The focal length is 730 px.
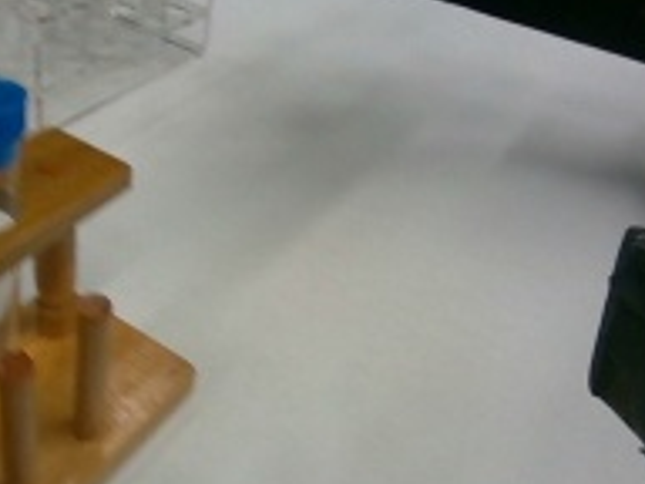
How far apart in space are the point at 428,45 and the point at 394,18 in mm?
45

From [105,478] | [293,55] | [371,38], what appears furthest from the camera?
[371,38]

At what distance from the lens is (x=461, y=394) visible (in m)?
0.294

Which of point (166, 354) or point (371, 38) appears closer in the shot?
point (166, 354)

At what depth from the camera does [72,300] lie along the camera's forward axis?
24.4 cm

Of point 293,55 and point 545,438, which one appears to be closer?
point 545,438

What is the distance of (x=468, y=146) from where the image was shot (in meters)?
0.443

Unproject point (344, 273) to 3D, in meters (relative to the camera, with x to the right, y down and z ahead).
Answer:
(0.008, 0.014, 0.333)

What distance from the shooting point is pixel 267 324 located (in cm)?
29.8

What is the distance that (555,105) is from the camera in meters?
0.503

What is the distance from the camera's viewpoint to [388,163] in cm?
41.1

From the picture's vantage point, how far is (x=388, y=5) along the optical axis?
59.4 cm

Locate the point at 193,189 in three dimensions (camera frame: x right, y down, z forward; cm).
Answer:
(-6.5, -2.6, 35.9)

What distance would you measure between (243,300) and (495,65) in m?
0.313

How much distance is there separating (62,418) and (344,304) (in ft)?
0.438

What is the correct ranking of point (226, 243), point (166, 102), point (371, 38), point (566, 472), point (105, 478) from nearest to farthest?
1. point (105, 478)
2. point (566, 472)
3. point (226, 243)
4. point (166, 102)
5. point (371, 38)

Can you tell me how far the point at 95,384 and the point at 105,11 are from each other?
0.244 m

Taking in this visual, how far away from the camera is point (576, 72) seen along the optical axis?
1.804 ft

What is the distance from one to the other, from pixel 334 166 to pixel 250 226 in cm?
7.5

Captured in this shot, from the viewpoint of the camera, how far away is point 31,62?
336 mm

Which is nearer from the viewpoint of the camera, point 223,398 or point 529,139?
point 223,398

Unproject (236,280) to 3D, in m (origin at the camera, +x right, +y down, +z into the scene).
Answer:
(-0.038, 0.017, 0.314)

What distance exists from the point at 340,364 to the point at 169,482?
0.086 meters
